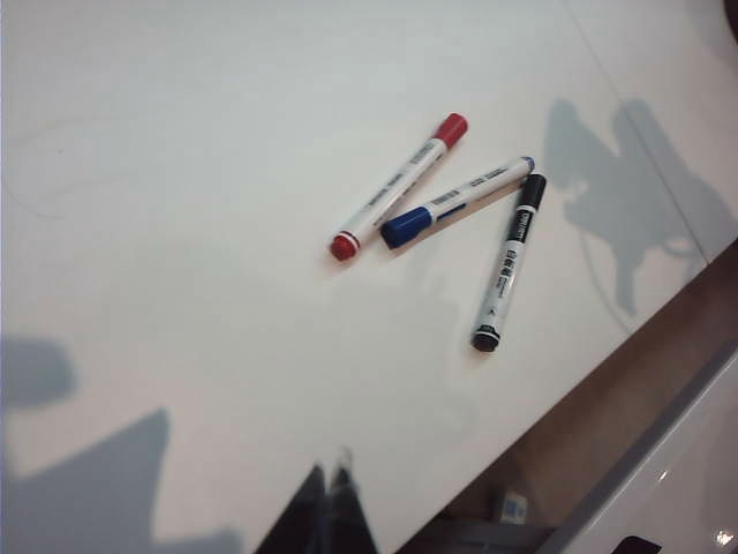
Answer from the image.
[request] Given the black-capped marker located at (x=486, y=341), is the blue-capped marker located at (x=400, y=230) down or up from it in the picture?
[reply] up
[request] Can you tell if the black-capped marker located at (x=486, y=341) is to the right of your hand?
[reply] yes
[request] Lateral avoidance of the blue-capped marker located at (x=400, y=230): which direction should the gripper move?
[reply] left
